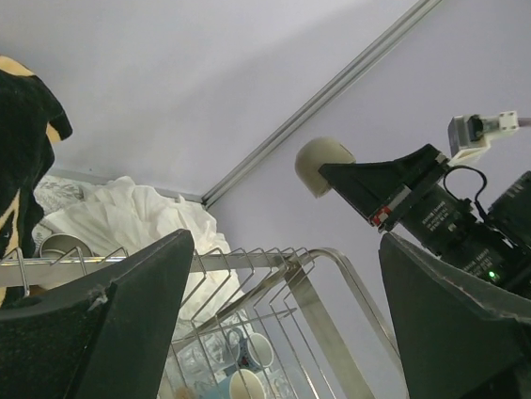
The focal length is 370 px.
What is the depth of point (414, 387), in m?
0.107
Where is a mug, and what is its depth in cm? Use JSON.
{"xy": [254, 351], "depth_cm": 71.5}
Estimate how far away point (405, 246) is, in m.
0.125
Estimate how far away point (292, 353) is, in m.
0.877
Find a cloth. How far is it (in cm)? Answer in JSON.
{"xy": [28, 120], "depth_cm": 44.9}
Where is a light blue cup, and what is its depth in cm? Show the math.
Location: (242, 391)
Edges: (207, 392), (265, 392)
Size in the image = 265 - 207 = 58 px
True size: about 10.5 cm
Distance from the camera = focal length * true size / size in the image = 370 * 10.5 / 58 = 67.0 cm
